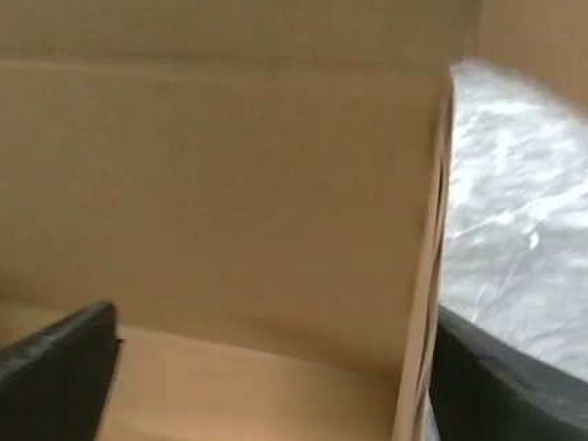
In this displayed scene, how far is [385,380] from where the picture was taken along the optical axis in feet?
0.859

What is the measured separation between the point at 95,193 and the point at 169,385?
12.8 cm

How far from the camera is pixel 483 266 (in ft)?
0.963

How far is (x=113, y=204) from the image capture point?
0.620ft

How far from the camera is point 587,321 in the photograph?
27.1 cm

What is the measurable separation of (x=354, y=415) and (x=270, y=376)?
46 mm

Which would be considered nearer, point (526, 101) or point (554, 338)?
point (554, 338)

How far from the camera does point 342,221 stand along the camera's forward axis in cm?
16.8

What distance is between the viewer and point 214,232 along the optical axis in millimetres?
189

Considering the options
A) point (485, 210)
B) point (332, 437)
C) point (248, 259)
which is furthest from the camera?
point (485, 210)

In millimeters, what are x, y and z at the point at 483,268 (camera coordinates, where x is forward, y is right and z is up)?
(292, 104, -27)

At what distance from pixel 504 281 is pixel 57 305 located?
0.793ft

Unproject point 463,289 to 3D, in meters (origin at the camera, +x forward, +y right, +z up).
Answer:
(0.288, 0.091, -0.037)

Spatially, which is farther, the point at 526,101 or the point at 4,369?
the point at 526,101

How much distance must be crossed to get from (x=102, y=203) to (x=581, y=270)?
0.243m

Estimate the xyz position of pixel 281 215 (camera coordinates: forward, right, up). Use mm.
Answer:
(172, -4, 1)

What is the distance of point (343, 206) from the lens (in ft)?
0.530

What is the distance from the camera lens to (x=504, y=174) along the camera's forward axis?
0.321 meters

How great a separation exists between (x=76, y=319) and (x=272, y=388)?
0.158 metres

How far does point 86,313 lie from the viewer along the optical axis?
0.130m

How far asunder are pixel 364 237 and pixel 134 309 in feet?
0.469

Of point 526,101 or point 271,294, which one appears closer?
point 271,294

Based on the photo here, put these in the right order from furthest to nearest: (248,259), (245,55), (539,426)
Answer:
(248,259)
(245,55)
(539,426)
